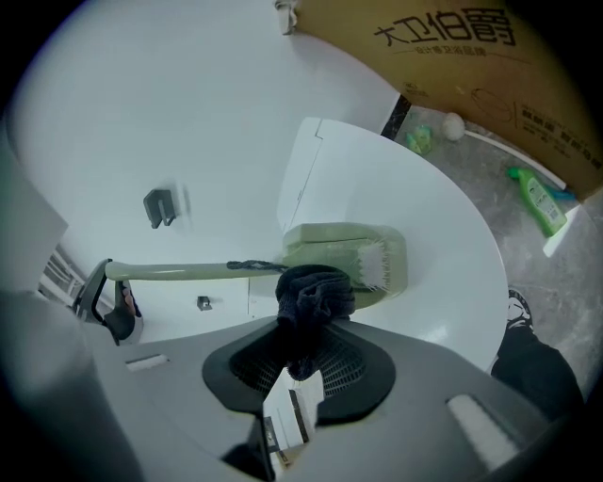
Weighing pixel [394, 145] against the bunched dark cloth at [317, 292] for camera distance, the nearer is the bunched dark cloth at [317, 292].
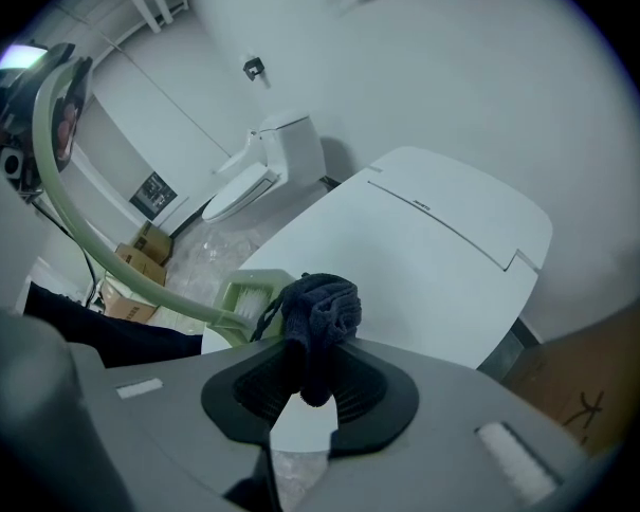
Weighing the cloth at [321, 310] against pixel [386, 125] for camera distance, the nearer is the cloth at [321, 310].
